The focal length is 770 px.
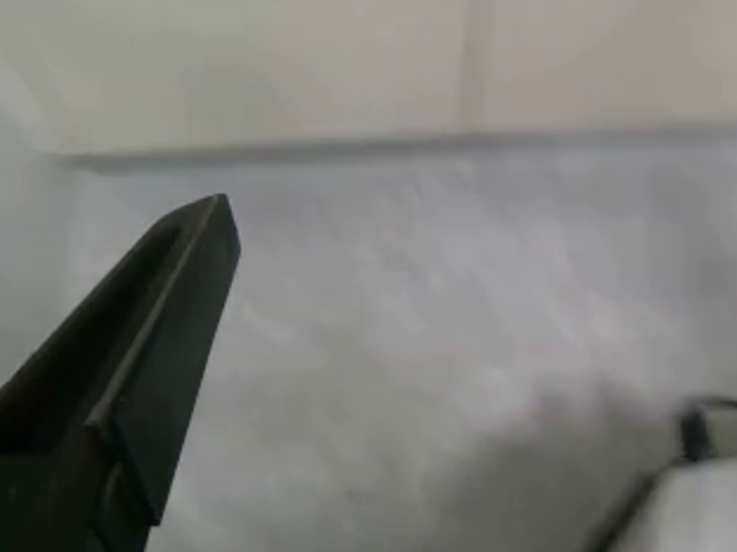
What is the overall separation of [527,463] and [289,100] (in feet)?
1.408

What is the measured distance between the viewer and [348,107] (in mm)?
768

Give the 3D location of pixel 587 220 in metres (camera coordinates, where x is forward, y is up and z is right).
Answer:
(0.879, 0.065, 0.257)

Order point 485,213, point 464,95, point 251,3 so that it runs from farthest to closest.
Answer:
point 485,213 → point 464,95 → point 251,3

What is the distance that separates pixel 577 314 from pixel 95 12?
1.809 ft

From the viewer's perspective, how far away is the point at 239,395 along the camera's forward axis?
0.813m

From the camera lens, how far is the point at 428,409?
798mm

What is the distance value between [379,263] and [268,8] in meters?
0.317

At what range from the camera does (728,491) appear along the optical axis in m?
0.526

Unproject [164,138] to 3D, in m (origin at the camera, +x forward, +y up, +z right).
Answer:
(0.791, 0.138, -0.199)

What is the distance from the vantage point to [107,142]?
795mm

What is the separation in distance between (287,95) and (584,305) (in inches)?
15.31

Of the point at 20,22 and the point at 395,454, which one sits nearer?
the point at 20,22

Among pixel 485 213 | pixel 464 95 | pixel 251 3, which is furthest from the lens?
pixel 485 213

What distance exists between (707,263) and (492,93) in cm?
32.9

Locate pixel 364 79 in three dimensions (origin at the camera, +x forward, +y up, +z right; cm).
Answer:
(73.4, 18.8, -0.1)

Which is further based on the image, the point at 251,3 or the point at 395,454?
the point at 395,454

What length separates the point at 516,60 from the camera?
720mm

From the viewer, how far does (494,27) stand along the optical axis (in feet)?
2.231

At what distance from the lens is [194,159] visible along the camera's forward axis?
3.009ft

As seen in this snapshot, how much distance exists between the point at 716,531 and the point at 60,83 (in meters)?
0.656

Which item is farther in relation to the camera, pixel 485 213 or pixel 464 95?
pixel 485 213

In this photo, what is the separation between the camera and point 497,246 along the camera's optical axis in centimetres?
87.1
